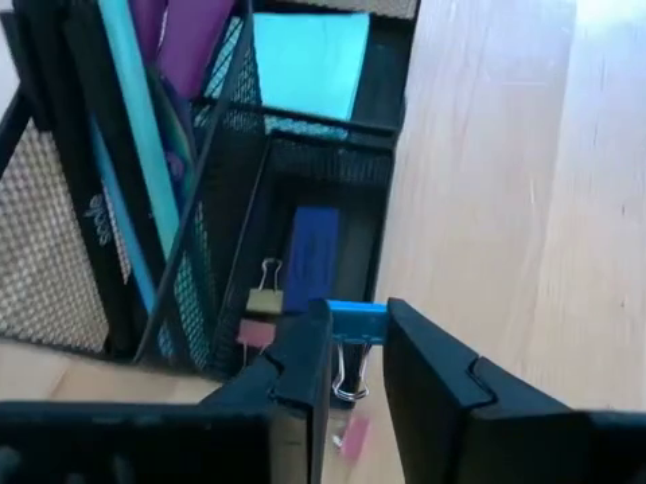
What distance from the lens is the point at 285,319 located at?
192mm

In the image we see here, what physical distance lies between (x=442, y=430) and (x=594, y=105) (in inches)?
9.40

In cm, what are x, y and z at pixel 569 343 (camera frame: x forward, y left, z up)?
(19.6, -11.0, -4.5)

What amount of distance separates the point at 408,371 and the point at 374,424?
117 mm

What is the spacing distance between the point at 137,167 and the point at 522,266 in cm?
17.2

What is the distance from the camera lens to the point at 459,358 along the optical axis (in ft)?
0.24

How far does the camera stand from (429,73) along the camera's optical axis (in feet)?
0.80

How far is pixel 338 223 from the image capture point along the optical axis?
20.8 centimetres

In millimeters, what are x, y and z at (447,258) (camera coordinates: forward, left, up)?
(208, -59, -8)

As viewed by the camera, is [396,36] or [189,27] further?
[396,36]

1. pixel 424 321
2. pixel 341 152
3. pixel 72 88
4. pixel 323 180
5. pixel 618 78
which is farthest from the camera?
pixel 618 78

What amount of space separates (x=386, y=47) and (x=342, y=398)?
0.18 m

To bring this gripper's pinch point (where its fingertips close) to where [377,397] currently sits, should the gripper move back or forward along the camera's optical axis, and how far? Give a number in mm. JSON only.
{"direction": "forward", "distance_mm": 77}

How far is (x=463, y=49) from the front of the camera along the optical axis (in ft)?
0.82

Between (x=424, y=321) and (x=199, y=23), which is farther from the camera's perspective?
(x=199, y=23)

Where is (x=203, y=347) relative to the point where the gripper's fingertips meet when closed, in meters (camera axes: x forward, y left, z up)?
(0.052, 0.052, -0.019)

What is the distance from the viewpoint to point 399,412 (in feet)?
0.28

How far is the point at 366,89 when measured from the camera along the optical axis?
0.23 m

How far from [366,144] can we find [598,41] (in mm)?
177

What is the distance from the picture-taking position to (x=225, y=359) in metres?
0.18

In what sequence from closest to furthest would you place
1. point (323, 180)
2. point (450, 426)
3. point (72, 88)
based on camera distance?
point (450, 426) < point (72, 88) < point (323, 180)

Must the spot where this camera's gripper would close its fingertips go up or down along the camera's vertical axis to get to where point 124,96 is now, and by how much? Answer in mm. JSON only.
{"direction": "up", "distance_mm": 61}

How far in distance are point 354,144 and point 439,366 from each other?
125 millimetres

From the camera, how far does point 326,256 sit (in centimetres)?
19.9

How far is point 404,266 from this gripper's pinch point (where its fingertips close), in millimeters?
102

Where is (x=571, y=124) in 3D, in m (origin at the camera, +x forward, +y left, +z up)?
(0.234, -0.132, 0.063)
